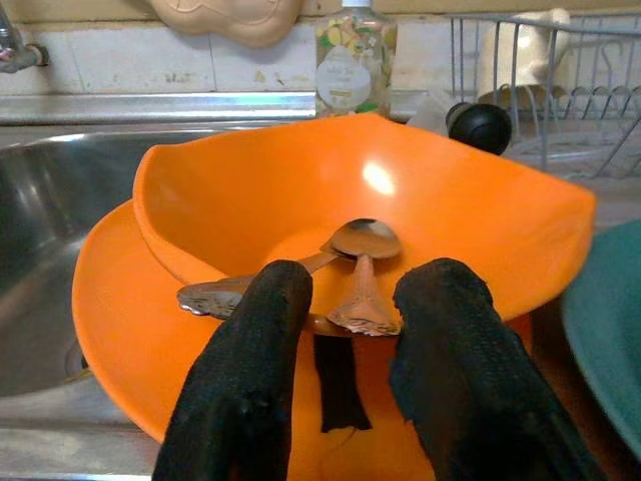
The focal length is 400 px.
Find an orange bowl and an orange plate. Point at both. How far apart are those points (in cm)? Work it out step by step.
Orange bowl: pixel (227, 202), depth: about 22.6 cm
Orange plate: pixel (141, 345), depth: about 16.6 cm
Offset across the image: about 6.7 cm
Depth offset = 22.6 - 16.6 = 6.0 cm
Total distance = sqrt(offset across the image^2 + depth offset^2) = sqrt(6.7^2 + 6.0^2) = 9.0 cm
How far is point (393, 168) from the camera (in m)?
0.259
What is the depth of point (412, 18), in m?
0.482
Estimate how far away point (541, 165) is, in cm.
29.9
